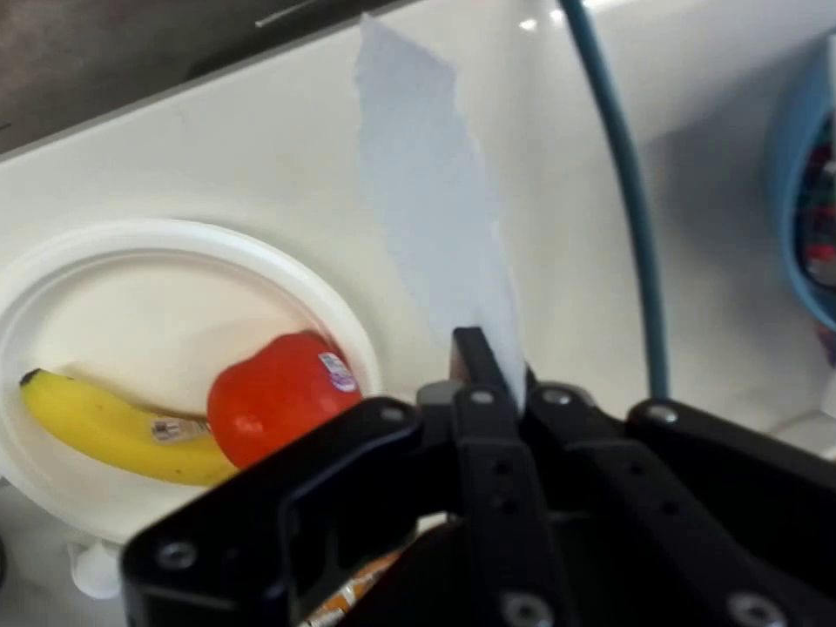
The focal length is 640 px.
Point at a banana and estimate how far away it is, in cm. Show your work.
Pixel: (108, 428)
Opposite edges: (115, 467), (136, 402)
Size in the image = √((136 − 115)² + (467 − 402)²) = 68 px
Real size ≈ 3.6 cm
Distance = focal length × real size / size in the image = 640 × 3.6 / 68 = 33.9 cm
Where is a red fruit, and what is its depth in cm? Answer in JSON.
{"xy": [280, 392], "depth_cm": 30.7}
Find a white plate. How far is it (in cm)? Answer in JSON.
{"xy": [168, 239], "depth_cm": 31.0}
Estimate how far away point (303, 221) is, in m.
0.327
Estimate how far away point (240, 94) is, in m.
0.295
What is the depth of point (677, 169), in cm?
32.0
